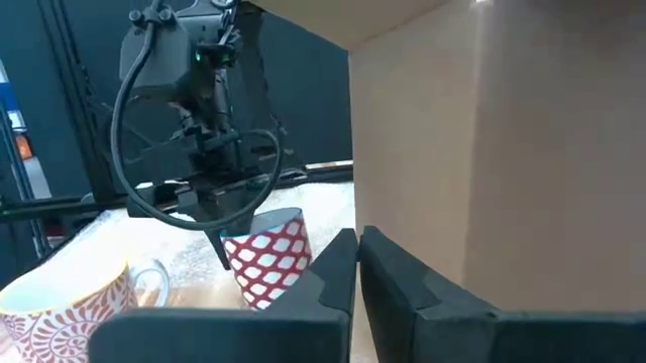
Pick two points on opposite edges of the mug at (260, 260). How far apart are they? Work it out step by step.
Physical size ~ 8.2 cm
Endpoints: (234, 271), (309, 243)
Size in pixels = sqrt((309 - 234)**2 + (271 - 243)**2) = 80 px
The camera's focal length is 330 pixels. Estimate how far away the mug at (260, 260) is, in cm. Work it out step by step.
Distance = focal length * physical size / size in pixels = 330 * 8.2 / 80 = 33.8 cm
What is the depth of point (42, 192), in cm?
121.3
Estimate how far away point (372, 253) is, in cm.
8.5
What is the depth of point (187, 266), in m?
0.459
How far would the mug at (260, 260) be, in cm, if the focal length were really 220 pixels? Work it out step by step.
Distance = focal length * physical size / size in pixels = 220 * 8.2 / 80 = 22.5 cm
